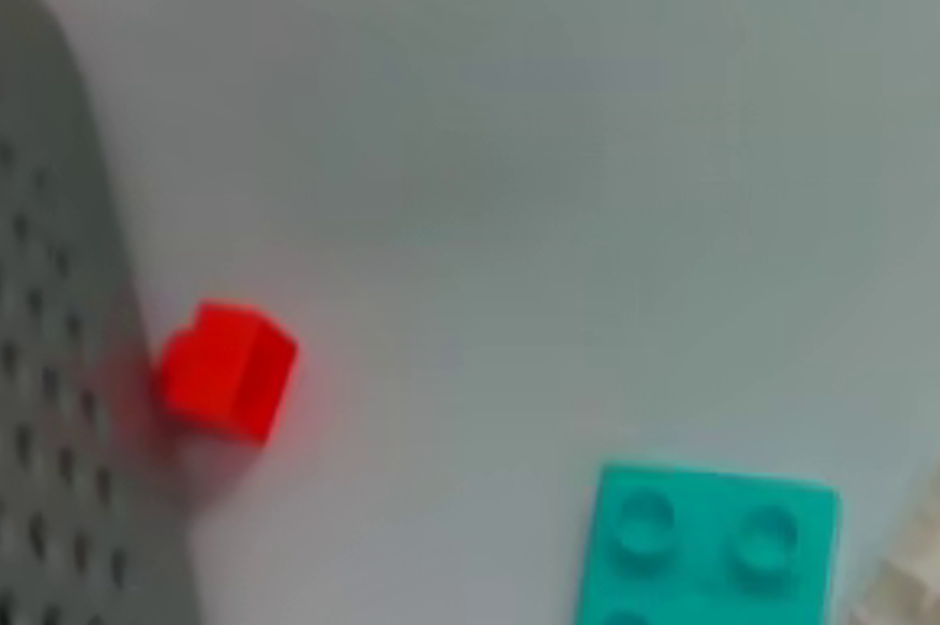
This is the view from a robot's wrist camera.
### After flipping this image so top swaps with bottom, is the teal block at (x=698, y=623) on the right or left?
right

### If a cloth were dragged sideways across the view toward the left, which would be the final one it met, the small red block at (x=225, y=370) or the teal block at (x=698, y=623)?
the small red block

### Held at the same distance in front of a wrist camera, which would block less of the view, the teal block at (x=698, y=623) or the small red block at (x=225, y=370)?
the small red block

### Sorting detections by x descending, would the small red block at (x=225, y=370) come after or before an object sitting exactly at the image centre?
after

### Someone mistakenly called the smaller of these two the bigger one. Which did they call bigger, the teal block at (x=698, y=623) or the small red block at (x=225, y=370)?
the small red block

